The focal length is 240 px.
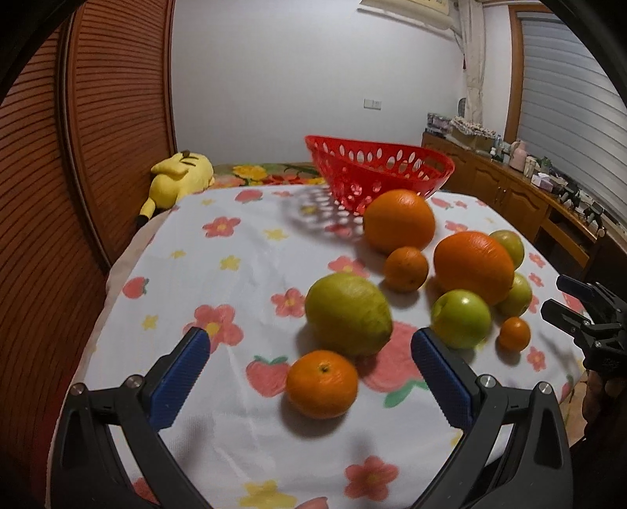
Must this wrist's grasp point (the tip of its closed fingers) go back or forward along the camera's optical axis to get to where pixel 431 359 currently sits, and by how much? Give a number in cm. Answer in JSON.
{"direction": "back", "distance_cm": 4.4}

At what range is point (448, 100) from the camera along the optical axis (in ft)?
5.82

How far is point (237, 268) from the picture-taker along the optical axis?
0.25 metres

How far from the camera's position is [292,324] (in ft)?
0.65

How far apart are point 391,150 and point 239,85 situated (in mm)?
1853

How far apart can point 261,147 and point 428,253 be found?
2045 mm

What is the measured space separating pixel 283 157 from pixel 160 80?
1426 mm

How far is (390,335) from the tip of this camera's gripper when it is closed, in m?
0.06

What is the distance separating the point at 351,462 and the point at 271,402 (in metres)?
0.07

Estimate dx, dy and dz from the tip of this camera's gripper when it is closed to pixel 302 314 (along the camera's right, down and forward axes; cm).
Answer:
(-0.8, 1.3, 7.5)

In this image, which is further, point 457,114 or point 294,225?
point 457,114

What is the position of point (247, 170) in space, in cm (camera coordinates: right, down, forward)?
(-36.4, -51.0, 127.6)

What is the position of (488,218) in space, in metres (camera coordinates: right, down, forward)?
(0.375, -0.089, 0.404)

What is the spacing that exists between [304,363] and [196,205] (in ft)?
1.09

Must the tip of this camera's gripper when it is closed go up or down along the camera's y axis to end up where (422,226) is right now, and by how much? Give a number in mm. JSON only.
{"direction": "up", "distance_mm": 71}

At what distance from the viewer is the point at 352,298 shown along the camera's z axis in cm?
15.3

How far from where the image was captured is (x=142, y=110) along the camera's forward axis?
65.1 cm

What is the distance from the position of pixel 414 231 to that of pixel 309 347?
0.522ft

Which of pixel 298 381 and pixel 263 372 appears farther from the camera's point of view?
pixel 263 372

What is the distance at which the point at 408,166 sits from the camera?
41.3 centimetres

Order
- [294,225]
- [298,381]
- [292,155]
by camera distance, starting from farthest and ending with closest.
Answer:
[292,155] > [294,225] > [298,381]

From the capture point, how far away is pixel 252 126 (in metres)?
1.83

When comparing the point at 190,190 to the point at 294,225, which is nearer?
the point at 294,225

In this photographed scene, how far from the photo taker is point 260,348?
17.7 cm

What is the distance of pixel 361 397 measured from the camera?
0.15 meters

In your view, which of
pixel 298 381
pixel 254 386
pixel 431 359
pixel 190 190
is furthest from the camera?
pixel 190 190

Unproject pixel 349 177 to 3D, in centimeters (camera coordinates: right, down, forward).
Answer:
(4.7, -10.4, 28.9)
